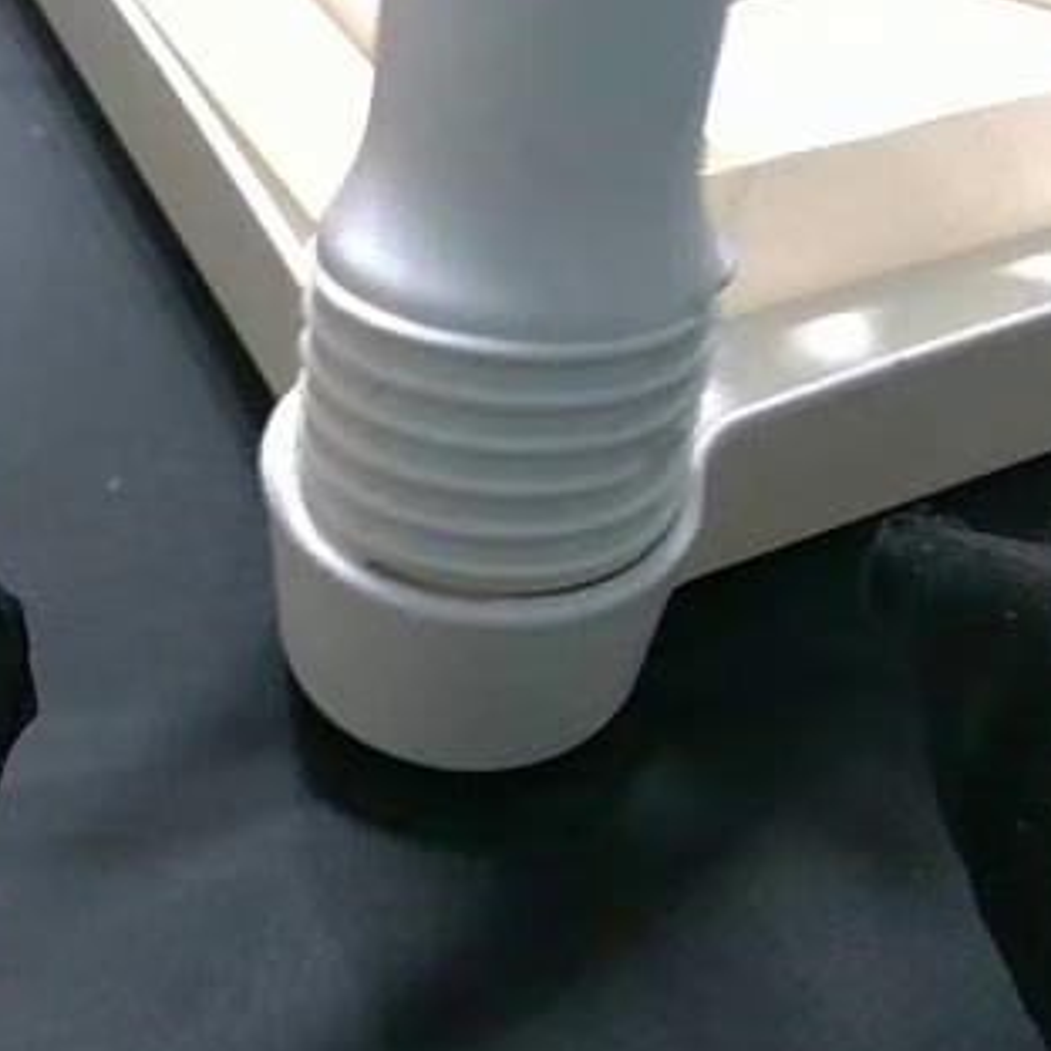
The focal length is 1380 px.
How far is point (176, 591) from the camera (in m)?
0.188
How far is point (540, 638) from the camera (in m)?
0.144
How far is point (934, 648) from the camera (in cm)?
9.4
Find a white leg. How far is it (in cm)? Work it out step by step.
Location: (483, 442)
Edge pixels: (344, 187), (705, 226)
Size in the image = sqrt((705 - 344)**2 + (226 - 187)**2) = 363 px
True size ~ 3.2 cm
Distance = focal length * true size / size in the image = 1380 * 3.2 / 363 = 12.2 cm
